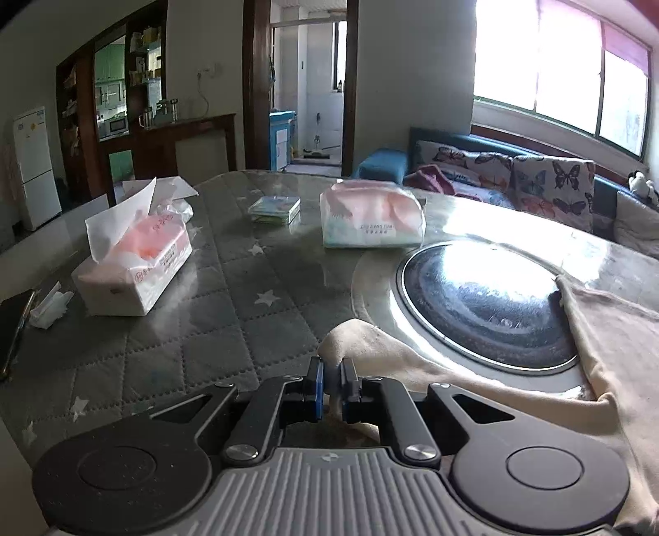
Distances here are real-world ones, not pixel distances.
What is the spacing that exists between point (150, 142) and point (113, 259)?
2.079 metres

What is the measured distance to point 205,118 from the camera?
184.7 centimetres

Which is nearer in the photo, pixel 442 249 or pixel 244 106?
pixel 442 249

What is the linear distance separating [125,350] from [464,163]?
6.037 ft

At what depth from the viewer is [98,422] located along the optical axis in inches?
6.23

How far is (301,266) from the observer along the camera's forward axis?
1.107 feet

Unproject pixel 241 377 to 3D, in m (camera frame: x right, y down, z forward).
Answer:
(-0.066, 0.063, 0.209)

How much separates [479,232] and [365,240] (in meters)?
0.214

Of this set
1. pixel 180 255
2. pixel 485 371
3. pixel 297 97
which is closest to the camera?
pixel 485 371

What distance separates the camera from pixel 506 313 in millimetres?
282

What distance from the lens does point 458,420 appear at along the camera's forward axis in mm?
70

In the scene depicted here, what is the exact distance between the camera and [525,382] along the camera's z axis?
0.208 meters

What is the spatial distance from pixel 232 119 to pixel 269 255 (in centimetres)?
220.5

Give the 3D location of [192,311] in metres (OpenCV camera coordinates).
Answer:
(-0.131, 0.019, 0.266)

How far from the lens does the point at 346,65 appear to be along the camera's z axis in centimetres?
164.4

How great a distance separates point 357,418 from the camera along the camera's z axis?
0.336 feet

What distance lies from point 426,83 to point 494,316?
193.3 cm

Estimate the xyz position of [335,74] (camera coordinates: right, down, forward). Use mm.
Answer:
(33, -2776, 3231)

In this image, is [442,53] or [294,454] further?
[442,53]

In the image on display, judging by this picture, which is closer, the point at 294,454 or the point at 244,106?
the point at 294,454

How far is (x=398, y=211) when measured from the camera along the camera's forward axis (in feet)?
1.130

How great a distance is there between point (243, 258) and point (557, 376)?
351 millimetres

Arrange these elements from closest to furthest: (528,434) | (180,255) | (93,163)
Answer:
(528,434) → (180,255) → (93,163)
